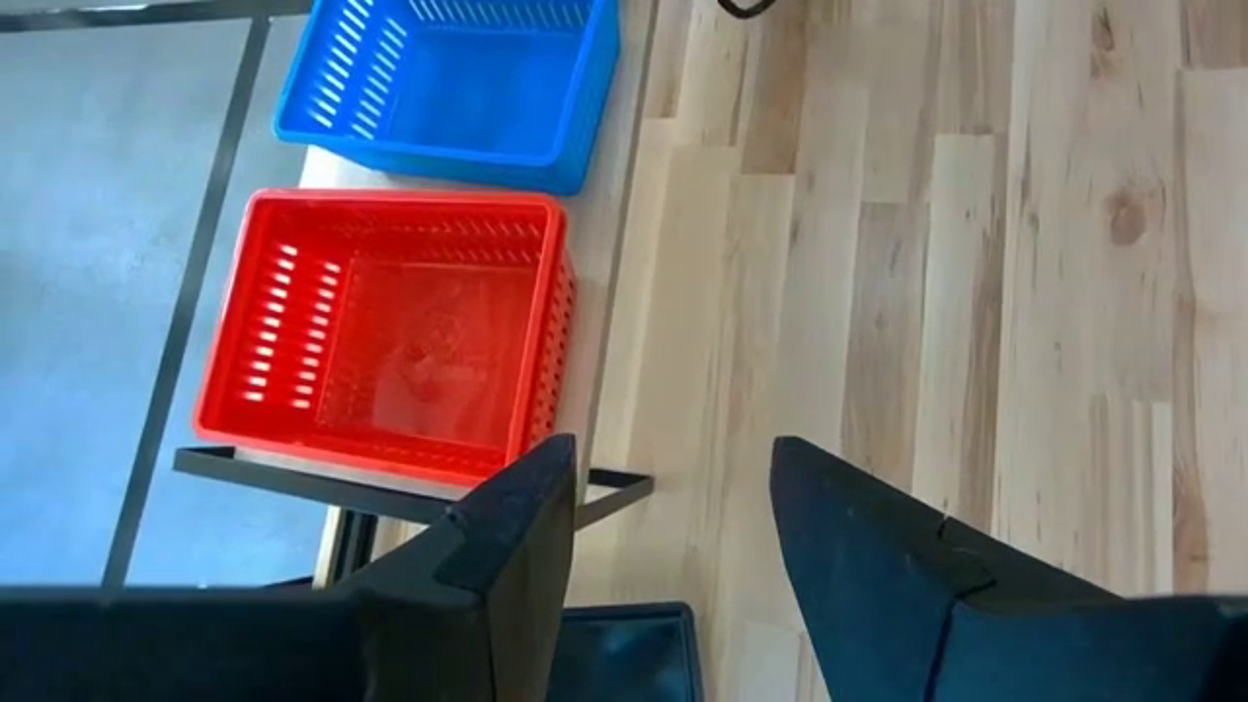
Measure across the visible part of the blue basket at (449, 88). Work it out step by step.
Actual size ~ 15.4 cm
Opposite edges: (295, 59), (604, 99)
Apparent size = sqrt((604 - 295)**2 + (99 - 59)**2) = 312 px
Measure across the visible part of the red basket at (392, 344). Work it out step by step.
Actual size ~ 11.6 cm
Opposite edges: (366, 469), (414, 192)
Apparent size = sqrt((414 - 366)**2 + (469 - 192)**2) = 281 px
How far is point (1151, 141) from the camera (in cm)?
38.9
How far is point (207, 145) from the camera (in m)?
1.776
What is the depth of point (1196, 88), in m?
0.388
